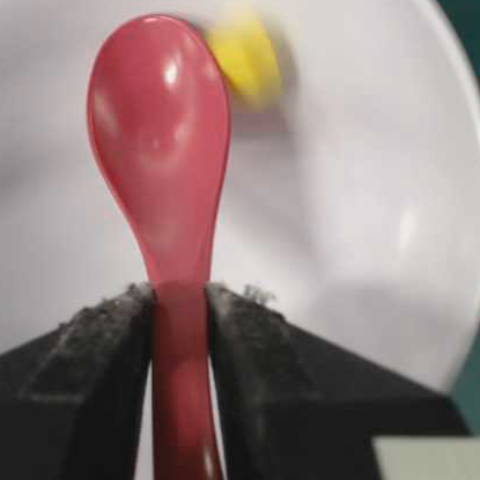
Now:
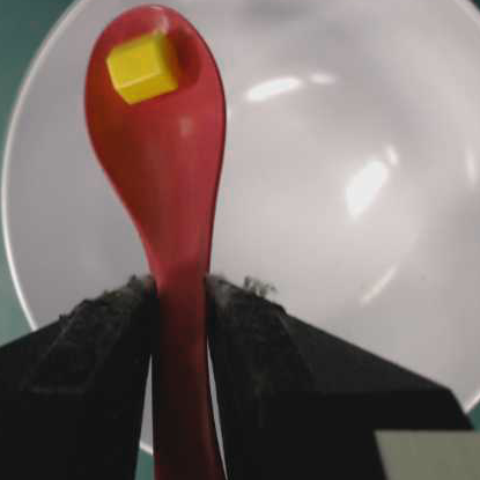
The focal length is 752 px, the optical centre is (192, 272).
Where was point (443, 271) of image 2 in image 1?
[339, 325]
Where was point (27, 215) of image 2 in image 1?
out of view
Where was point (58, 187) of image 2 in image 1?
out of view
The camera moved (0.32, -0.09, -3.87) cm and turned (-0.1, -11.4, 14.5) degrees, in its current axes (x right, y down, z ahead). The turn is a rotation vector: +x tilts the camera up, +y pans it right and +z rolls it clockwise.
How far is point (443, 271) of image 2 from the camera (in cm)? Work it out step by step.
In image 1: (339, 325)
Lens distortion: small
Without the rotation = (339, 325) rotated by (0.1, 11.4, -14.5) degrees = (510, 266)
Disparity in x = 510 - 443 = 67 px
Pixels from centre = 510 - 192 = 318 px
Depth = (focal length · move right - pixels from centre · move ahead) / disparity = (752 · 0.32 - 318 · (-3.87)) / 67 = (240.64 - (-1230.66)) / 67 = 1471.3 / 67 = 22.0 cm
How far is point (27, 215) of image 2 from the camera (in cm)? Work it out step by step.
In image 1: out of view, so can't triangulate
Depth by eye ≈ 23.2 cm
